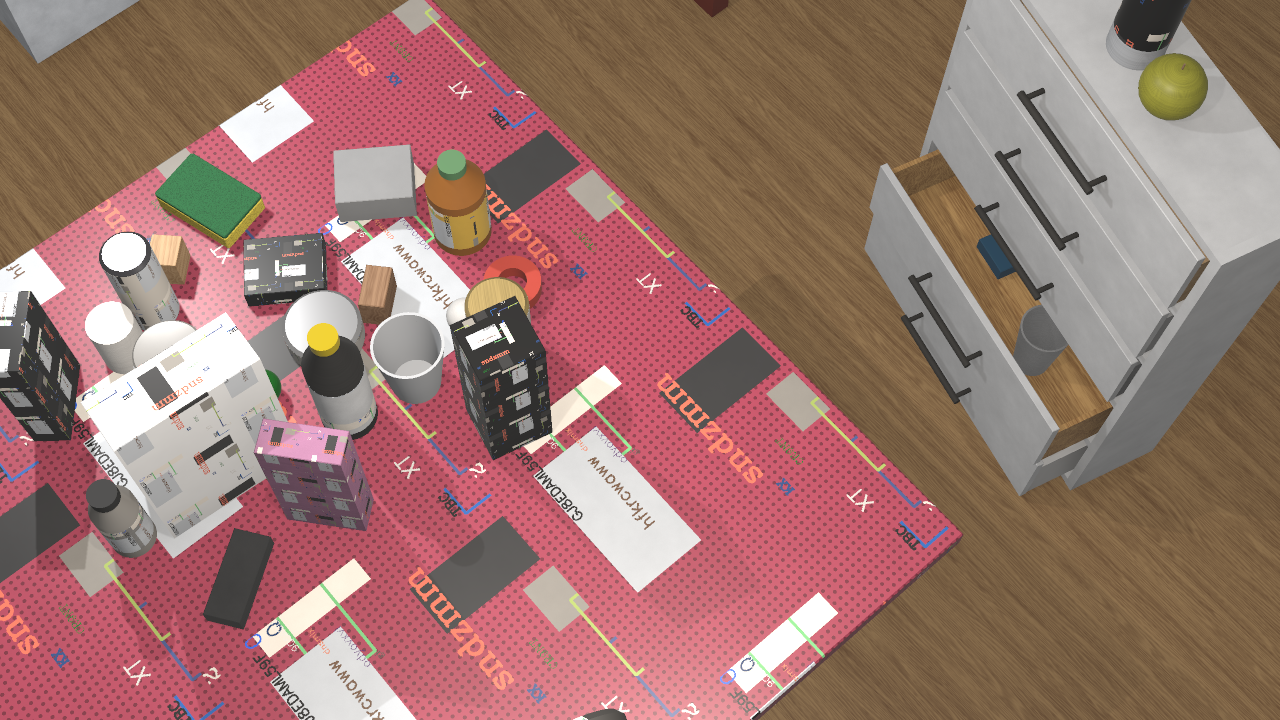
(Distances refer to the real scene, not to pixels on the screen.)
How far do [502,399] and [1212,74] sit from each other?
3.531 feet

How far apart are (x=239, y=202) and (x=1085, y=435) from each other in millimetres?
1342

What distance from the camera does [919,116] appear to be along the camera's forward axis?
9.929 ft

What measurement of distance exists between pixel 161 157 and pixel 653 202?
864 millimetres

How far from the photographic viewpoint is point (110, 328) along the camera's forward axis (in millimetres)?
1764

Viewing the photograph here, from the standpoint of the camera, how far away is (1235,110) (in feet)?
7.023

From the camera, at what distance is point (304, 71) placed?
1.992 m

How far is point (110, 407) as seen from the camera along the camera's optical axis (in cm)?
154.9

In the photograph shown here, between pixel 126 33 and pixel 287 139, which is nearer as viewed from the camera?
pixel 287 139

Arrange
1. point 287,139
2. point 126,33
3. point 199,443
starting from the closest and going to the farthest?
point 199,443, point 287,139, point 126,33

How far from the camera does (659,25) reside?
10.184ft

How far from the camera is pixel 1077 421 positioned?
248.2 cm

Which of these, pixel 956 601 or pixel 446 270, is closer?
pixel 446 270

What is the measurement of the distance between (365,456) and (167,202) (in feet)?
1.232

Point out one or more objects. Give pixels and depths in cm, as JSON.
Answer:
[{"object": "block", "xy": [171, 256], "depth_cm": 183.4}, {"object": "bottle", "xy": [338, 382], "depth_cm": 167.1}]

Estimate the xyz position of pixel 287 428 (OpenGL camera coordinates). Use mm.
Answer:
(-332, -65, -1599)

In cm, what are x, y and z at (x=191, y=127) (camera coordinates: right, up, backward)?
(-79.1, 41.0, -299.6)

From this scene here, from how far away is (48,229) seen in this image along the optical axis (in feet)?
9.527
